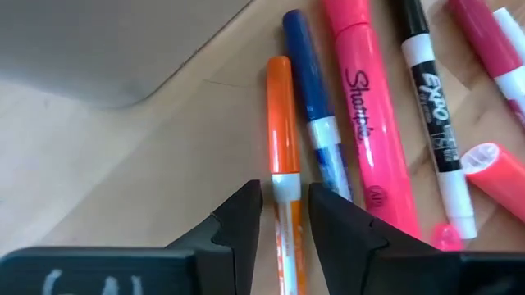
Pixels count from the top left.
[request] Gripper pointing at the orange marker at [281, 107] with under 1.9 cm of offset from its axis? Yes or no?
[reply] No.
